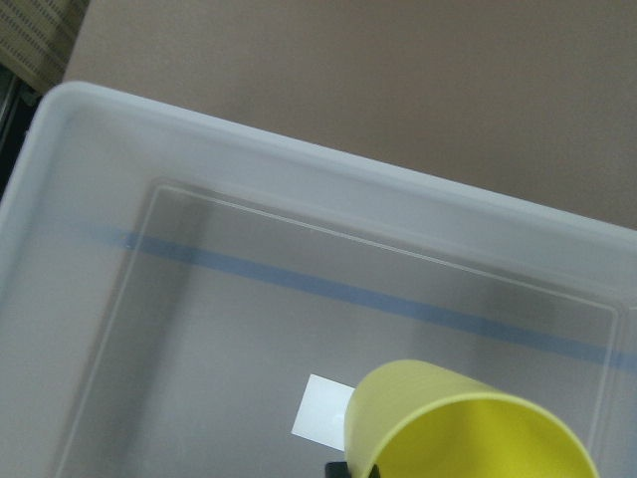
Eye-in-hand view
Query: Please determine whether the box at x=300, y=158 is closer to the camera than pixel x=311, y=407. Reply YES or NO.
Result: YES.
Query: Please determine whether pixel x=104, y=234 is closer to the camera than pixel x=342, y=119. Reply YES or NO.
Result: YES.
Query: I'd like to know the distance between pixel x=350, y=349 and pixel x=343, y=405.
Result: About 32 mm.
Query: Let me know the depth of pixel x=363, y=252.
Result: About 280 mm.
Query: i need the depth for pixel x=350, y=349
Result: About 272 mm.
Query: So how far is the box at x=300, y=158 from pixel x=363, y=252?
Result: About 104 mm.
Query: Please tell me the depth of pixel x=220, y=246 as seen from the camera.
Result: About 280 mm.
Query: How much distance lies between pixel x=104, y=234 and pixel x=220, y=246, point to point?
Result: About 64 mm.
